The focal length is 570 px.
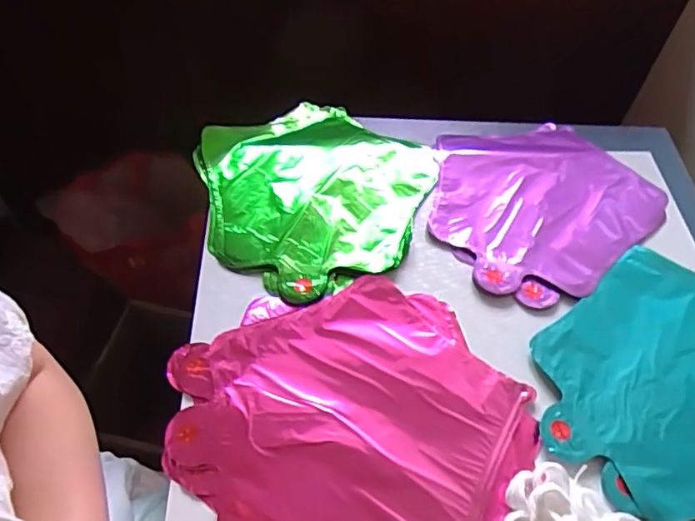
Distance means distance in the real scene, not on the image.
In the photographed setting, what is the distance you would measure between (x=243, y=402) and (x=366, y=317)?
12.6cm

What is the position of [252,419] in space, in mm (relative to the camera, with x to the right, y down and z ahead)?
(-72, 121, 432)

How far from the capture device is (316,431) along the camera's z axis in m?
0.427

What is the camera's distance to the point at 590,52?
1063 millimetres

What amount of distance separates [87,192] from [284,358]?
0.804 metres

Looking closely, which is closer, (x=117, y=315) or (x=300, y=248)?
(x=300, y=248)

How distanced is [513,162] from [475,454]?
1.094 feet

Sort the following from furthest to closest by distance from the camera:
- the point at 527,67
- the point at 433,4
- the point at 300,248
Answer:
the point at 527,67
the point at 433,4
the point at 300,248

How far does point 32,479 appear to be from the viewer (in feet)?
1.132

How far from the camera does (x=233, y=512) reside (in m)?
0.394

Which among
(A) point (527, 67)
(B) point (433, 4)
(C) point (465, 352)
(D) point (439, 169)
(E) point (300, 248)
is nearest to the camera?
(C) point (465, 352)

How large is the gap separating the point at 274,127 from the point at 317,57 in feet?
1.956

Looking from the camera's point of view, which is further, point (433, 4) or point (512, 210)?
point (433, 4)

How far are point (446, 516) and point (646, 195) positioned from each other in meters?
0.411

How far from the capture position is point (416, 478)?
414mm

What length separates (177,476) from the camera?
1.349ft

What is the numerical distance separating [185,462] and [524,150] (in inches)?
18.80

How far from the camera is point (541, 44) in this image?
1061 mm

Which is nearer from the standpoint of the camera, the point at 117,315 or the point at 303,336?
the point at 303,336

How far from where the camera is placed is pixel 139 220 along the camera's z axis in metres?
1.107

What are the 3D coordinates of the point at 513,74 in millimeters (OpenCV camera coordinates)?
(332, -372, 1130)

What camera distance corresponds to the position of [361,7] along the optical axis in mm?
1008

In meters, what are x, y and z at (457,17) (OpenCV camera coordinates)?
(0.197, -0.435, 1.009)
